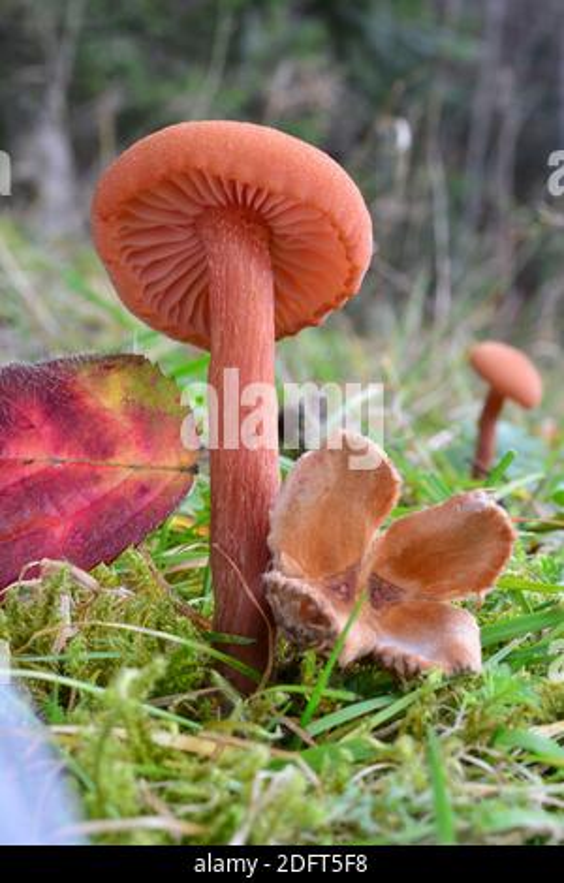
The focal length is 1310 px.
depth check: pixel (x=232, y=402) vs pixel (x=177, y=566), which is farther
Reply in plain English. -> I think pixel (x=177, y=566).
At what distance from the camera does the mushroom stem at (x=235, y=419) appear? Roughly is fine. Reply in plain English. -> It's roughly 7 inches from the lens.
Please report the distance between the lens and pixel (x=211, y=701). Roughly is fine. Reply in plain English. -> Pixel (x=211, y=701) sits about 7 inches away.
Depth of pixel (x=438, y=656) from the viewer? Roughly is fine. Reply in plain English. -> It's about 6 inches away.
